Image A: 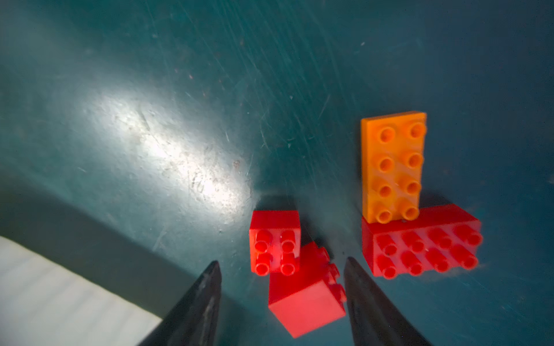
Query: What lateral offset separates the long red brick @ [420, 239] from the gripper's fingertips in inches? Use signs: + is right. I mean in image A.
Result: +3.4
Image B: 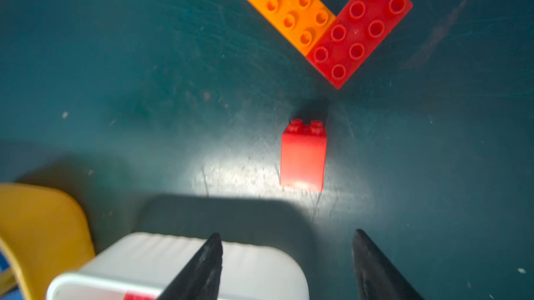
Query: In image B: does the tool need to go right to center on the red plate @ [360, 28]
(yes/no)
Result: Yes
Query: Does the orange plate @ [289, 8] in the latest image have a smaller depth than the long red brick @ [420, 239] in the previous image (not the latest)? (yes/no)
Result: No
